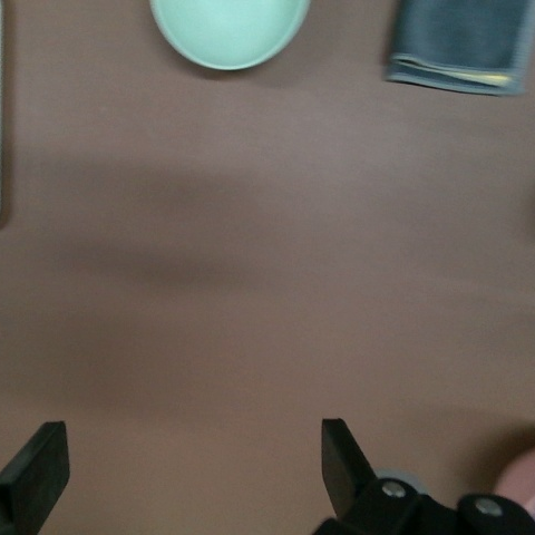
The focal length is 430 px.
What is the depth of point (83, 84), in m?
0.446
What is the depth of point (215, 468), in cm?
54.8
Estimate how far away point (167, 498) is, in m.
0.567
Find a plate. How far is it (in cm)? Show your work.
Location: (220, 33)
Opposite edges: (163, 35), (294, 35)
Size in the image = 294 − 163 = 131 px
Real size ≈ 11.5 cm
Depth = focal length × real size / size in the image = 430 × 11.5 / 131 = 37.7 cm
